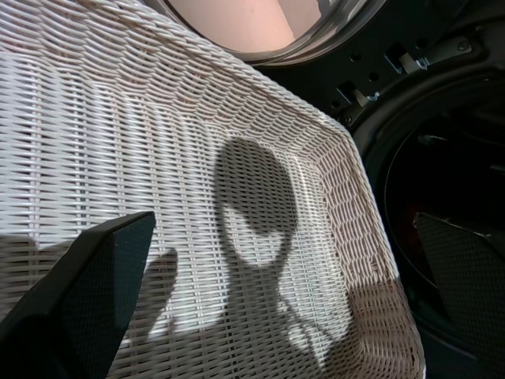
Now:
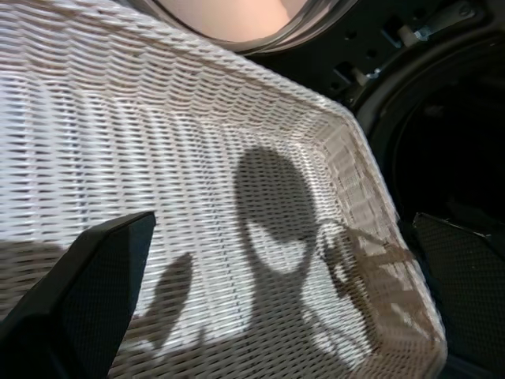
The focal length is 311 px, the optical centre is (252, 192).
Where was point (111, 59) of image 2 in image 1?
[125, 54]
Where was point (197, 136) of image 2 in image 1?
[200, 139]
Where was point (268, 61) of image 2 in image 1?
[274, 73]
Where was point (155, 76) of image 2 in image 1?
[165, 75]
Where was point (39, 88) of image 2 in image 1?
[50, 74]
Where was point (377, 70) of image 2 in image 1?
[377, 93]
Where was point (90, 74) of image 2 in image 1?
[102, 66]
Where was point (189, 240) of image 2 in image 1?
[184, 239]
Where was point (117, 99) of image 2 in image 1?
[126, 94]
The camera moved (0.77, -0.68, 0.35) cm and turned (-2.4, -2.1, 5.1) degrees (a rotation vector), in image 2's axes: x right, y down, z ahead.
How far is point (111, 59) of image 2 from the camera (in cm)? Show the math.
In image 1: (125, 54)
Lens distortion: small
Corrected for the turn = (125, 54) rotated by (2.4, 2.1, -5.1) degrees = (124, 52)
Parallax in x = 124 - 111 = 13 px
Pixels from centre = 124 - 252 = -128 px
Depth = (focal length * move right - pixels from centre * move ahead) / parallax = (311 * 0.77 - (-128) * 0.35) / 13 = (239.47 - (-44.8)) / 13 = 284.27 / 13 = 21.9 cm
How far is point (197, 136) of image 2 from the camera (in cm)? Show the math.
In image 1: (200, 139)
Lens distortion: small
Corrected for the turn = (200, 139) rotated by (2.4, 2.1, -5.1) degrees = (206, 130)
Parallax in x = 206 - 197 = 9 px, too small to triangulate
Depth ≈ 29.0 cm
